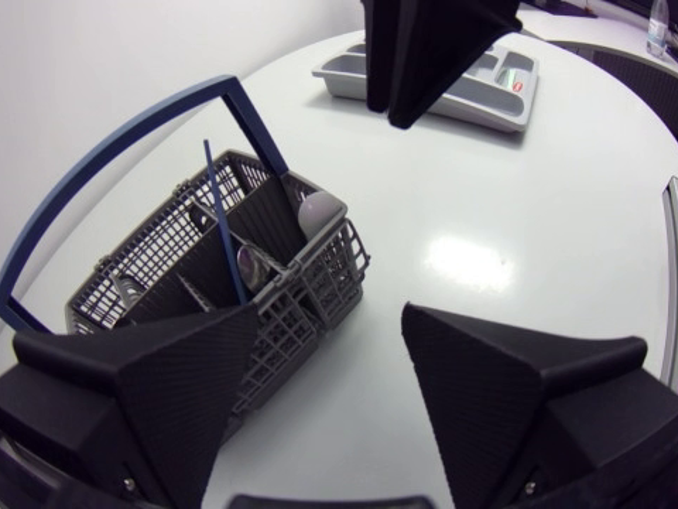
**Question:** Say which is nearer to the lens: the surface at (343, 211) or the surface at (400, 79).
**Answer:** the surface at (400, 79)

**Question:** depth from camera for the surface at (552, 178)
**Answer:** 329 millimeters

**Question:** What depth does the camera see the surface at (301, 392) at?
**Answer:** 255 millimeters

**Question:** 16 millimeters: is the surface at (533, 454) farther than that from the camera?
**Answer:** yes

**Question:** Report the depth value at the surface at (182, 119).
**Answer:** 607 millimeters

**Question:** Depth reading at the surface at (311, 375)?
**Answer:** 263 millimeters

